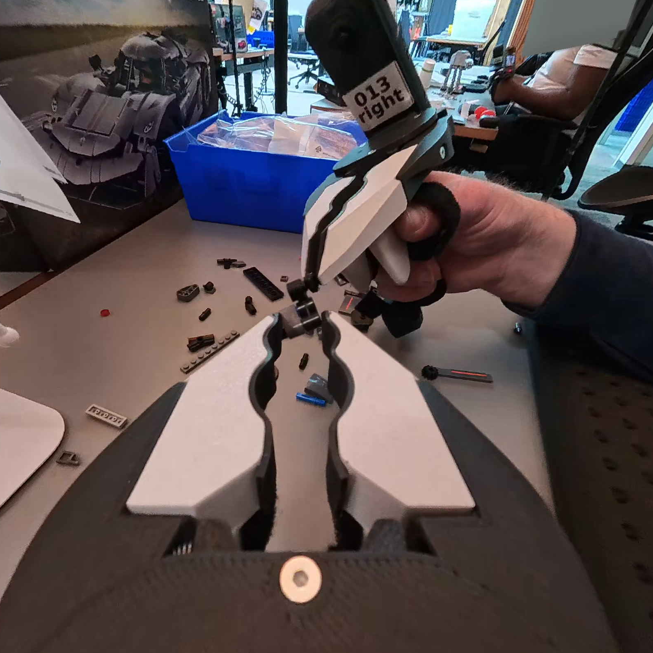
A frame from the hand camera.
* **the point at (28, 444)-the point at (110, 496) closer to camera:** The point at (110, 496).
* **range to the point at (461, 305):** 383 millimeters.
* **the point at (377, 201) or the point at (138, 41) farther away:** The point at (138, 41).
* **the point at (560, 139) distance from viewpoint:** 1568 millimeters.
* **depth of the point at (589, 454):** 231 millimeters.
